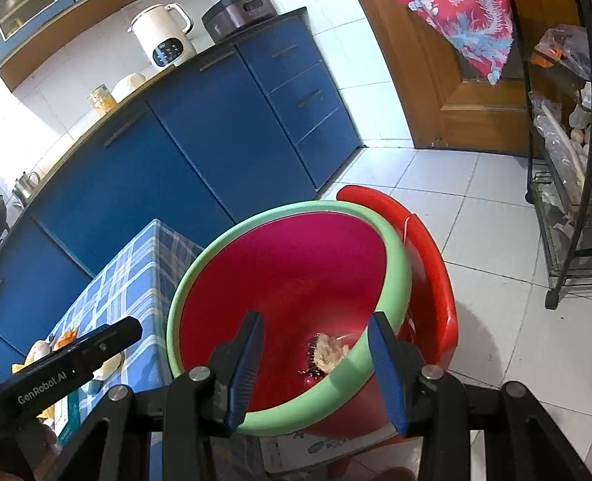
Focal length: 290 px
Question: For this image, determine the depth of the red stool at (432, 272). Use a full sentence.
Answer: The distance between the lens and the red stool at (432, 272) is 237 mm.

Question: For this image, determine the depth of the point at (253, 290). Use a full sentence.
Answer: The distance between the lens and the point at (253, 290) is 374 mm.

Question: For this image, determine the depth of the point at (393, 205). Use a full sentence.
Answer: The distance between the lens and the point at (393, 205) is 311 mm.

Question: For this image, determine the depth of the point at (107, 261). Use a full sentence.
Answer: The distance between the lens and the point at (107, 261) is 720 mm.

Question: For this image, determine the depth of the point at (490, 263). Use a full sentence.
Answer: The distance between the lens and the point at (490, 263) is 676 mm.

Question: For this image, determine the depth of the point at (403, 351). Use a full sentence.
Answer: The distance between the lens and the point at (403, 351) is 85 mm.

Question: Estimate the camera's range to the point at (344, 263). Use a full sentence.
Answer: Seen from the camera, the point at (344, 263) lies at a depth of 354 mm.

